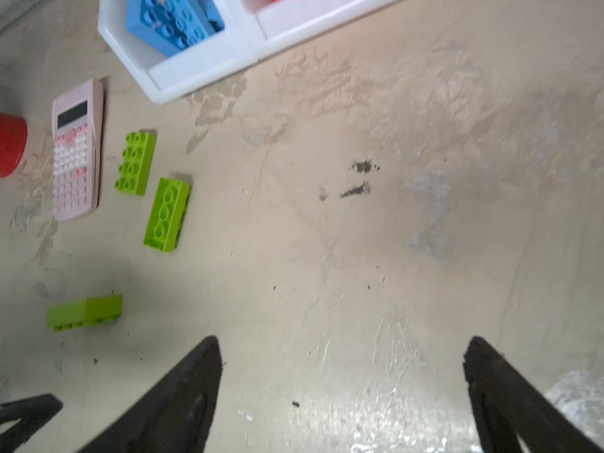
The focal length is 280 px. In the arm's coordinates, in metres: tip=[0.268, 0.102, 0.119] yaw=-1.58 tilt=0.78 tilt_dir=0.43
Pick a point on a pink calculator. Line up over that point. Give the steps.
Pink calculator: pixel (76, 151)
Spot straight below the gripper: (401, 313)
Offset right in the picture: about -0.374 m
Offset up in the picture: about 0.157 m
Picture right, in the arm's axes = (cos(yaw), sin(yaw)) = (cos(-1.58), sin(-1.58)) = (-0.009, -1.000)
Picture up, in the arm's axes = (-sin(yaw), cos(yaw)) = (1.000, -0.009)
Move = offset right * picture right + offset up * picture up = -0.374 * (-0.009, -1.000) + 0.157 * (1.000, -0.009) = (0.160, 0.373) m
Target = tip + move = (0.268, 0.102) + (0.160, 0.373) = (0.428, 0.475) m
Distance to move = sqrt(0.160^2 + 0.373^2) = 0.406 m
Already lined up (within 0.02 m)? 0.406 >= 0.02, so no
